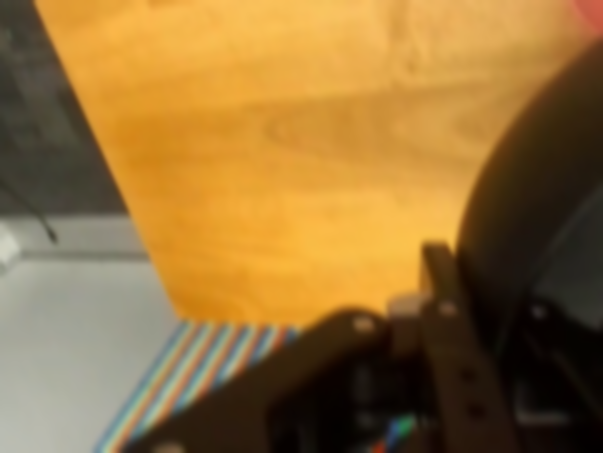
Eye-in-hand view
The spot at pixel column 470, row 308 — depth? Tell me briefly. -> 5.3 inches from the camera.
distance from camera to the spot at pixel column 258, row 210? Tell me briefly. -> I'd estimate 19.8 inches.
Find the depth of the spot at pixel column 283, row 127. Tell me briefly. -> Its depth is about 17.6 inches.
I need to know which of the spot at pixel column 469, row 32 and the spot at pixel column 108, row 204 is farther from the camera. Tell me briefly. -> The spot at pixel column 108, row 204 lies farther out.
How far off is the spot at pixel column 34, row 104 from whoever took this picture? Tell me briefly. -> 61.4 inches from the camera.
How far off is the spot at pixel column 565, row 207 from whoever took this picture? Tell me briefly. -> 4.3 inches, roughly.
